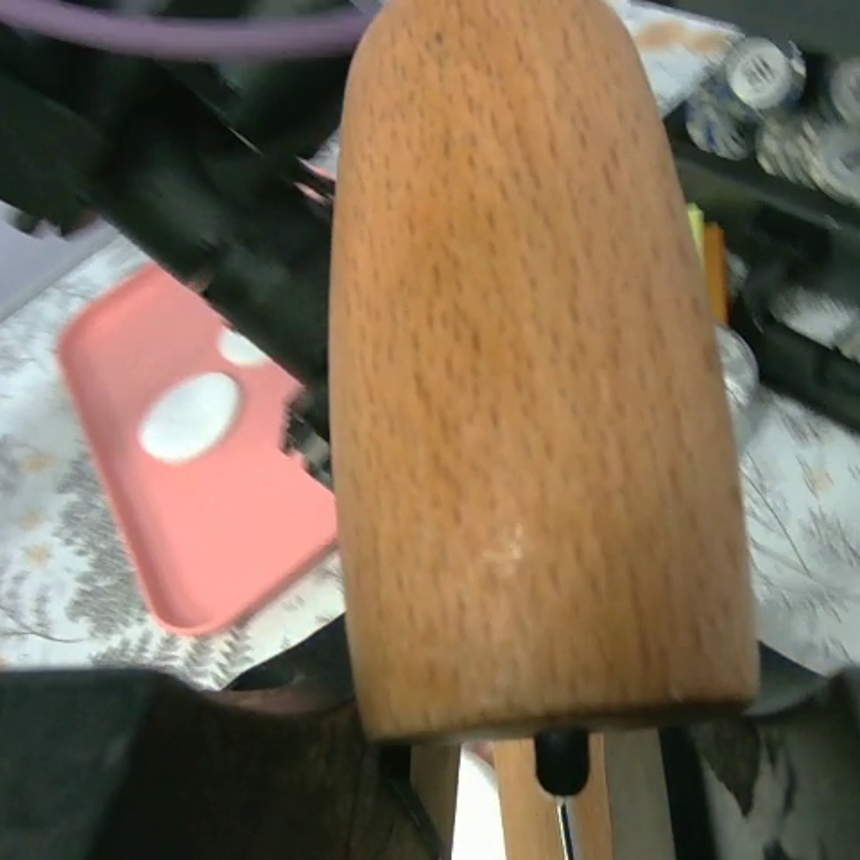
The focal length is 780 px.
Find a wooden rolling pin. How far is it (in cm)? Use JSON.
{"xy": [541, 357], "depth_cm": 6.0}
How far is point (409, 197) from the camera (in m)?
0.066
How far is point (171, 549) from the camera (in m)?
0.400
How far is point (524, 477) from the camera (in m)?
0.057
